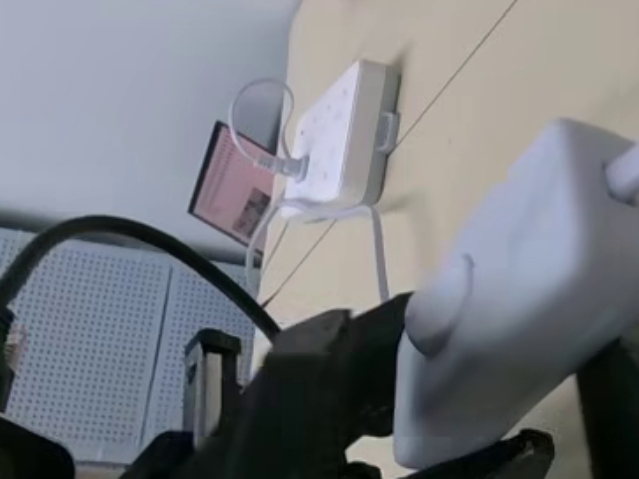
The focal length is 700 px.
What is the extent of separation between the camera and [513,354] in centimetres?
7.6

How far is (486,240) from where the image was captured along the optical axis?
80 millimetres

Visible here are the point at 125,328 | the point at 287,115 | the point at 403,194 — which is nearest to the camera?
the point at 403,194

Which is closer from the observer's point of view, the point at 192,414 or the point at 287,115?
the point at 192,414

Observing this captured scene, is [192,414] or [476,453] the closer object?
[476,453]

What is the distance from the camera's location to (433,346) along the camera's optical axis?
0.086 meters

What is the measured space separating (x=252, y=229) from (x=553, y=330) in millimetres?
779

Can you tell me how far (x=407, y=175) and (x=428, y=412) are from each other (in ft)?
0.918

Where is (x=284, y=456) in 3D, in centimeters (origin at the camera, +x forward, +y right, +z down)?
(6.4, -0.3, 2.0)

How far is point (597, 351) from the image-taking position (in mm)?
74

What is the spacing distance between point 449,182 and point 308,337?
240 mm

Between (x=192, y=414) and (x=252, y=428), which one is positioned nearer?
(x=252, y=428)

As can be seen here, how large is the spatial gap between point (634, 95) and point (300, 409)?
16.3 centimetres

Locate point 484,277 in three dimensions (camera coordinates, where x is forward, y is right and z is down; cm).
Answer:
(7.9, 1.9, 0.4)

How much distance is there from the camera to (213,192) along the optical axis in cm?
84.8

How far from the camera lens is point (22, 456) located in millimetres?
136

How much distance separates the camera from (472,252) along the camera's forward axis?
0.083 metres

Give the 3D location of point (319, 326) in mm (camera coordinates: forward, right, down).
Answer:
(83, 0, 10)

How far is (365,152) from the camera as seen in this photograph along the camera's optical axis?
0.368 m

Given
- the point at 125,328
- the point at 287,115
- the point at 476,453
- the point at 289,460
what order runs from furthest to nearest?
1. the point at 125,328
2. the point at 287,115
3. the point at 476,453
4. the point at 289,460

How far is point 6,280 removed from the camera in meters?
0.165

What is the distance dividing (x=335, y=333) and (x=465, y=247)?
20 mm

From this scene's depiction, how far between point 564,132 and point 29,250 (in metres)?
0.143
